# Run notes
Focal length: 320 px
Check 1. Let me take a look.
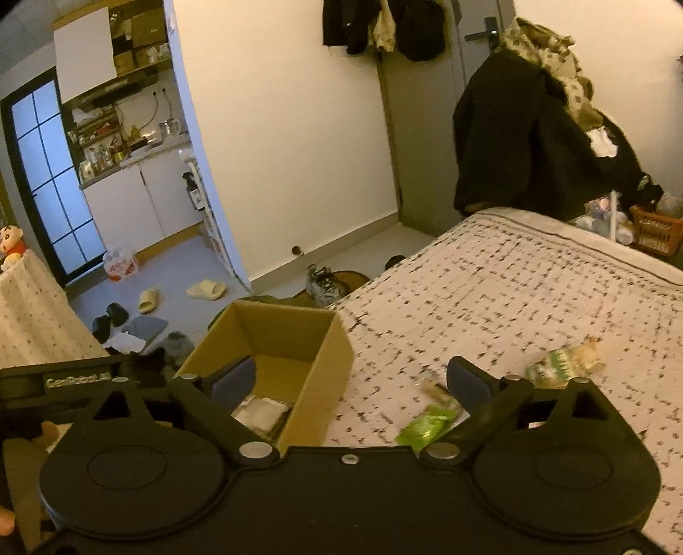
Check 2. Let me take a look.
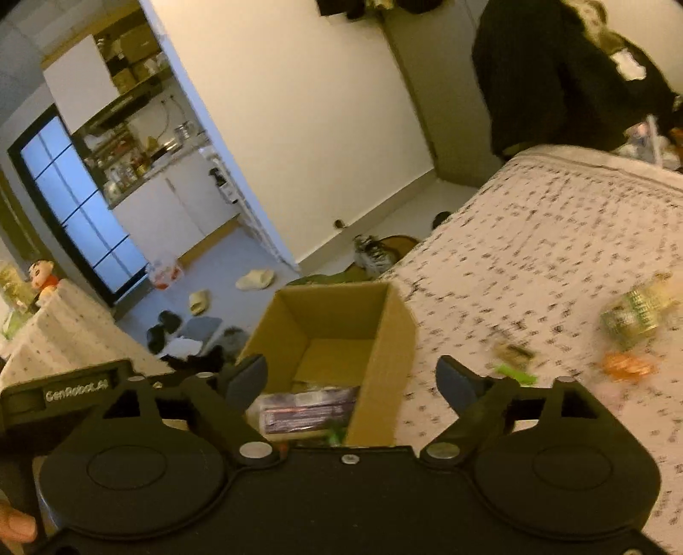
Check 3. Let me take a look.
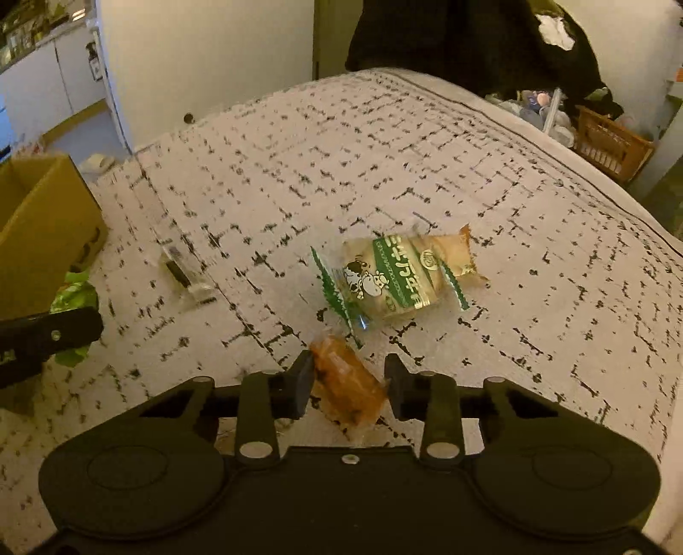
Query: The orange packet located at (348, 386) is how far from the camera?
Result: around 12.6 cm
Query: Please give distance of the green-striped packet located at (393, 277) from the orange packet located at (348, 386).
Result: around 7.0 cm
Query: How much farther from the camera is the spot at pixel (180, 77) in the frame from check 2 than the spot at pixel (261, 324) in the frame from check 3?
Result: 81.0 cm
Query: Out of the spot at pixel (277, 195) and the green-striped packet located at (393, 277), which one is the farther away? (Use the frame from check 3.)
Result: the spot at pixel (277, 195)
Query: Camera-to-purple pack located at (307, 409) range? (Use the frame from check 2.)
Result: around 27.6 cm
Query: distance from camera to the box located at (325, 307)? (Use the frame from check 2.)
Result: around 37.9 cm
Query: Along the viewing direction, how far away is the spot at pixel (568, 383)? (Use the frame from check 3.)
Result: around 16.1 cm
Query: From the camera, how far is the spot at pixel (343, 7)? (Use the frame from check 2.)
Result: around 100.6 cm
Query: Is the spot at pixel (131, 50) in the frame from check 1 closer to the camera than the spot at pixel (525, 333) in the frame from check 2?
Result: no
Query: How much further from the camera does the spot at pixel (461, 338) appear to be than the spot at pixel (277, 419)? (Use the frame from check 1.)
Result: around 8.0 cm
